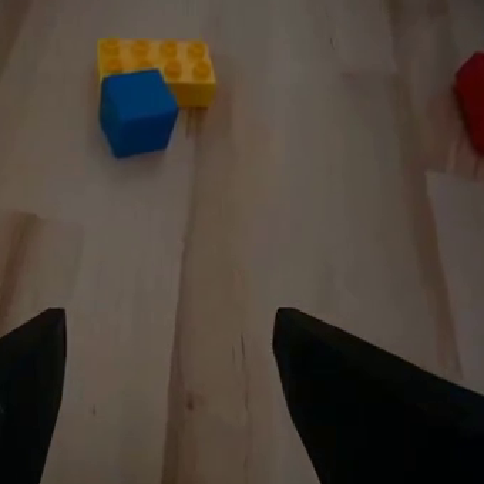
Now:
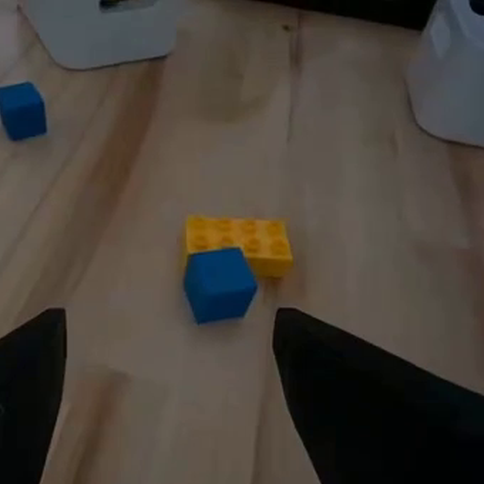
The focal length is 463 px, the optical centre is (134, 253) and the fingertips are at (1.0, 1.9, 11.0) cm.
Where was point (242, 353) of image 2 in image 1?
[165, 187]
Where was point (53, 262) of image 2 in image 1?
out of view
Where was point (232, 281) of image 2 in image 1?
[151, 107]
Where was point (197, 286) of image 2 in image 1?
[113, 116]
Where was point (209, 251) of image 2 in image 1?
[126, 74]
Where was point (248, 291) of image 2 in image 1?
[168, 117]
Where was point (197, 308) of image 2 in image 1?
[114, 140]
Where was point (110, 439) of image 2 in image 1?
[25, 284]
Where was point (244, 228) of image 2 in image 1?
[163, 50]
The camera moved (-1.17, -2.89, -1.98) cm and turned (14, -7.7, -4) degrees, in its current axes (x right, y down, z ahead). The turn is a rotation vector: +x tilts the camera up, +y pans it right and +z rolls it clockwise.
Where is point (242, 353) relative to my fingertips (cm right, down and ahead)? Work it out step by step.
Same point in image 1: (165, 187)
Lens distortion: small
With the camera's turn undone = (165, 187) rotated by (-14, 7.7, 4) degrees = (229, 305)
Shift in y = 305 - 353 = -48 px
Pixels from centre = 305 - 253 = 52 px
Depth = (focal length * move down - pixels from centre * move ahead) / shift = (463 * (-2.89) - 52 * (-1.98)) / (-48) = (-1338.07 - (-102.96)) / (-48) = -1235.11 / (-48) = 25.7 cm
Right of the camera = (x - centre x) * depth / focal length = (242 - 134) * 25.7 / 463 = 6.0 cm
Down from the camera = (y - centre y) * depth / focal length = (353 - 253) * 25.7 / 463 = 5.6 cm
Offset = (right, down, depth) - fingertips = (6.0, 5.6, 25.7) - (1.0, 1.9, 11.0) = (5.0, 3.7, 14.7) cm
Would closing now pinch that exact spot? no
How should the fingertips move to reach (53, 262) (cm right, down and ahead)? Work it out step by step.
Same point in image 1: out of view, so can't triangulate
Depth by eye ≈ 28.7 cm
Right of the camera = (x - centre x) * depth / focal length = (53 - 134) * 28.7 / 463 = -5.0 cm
Down from the camera = (y - centre y) * depth / focal length = (262 - 253) * 28.7 / 463 = 0.6 cm
Offset = (right, down, depth) - fingertips = (-5.0, 0.6, 28.7) - (1.0, 1.9, 11.0) = (-6.0, -1.3, 17.7) cm
Would closing now pinch that exact spot? no
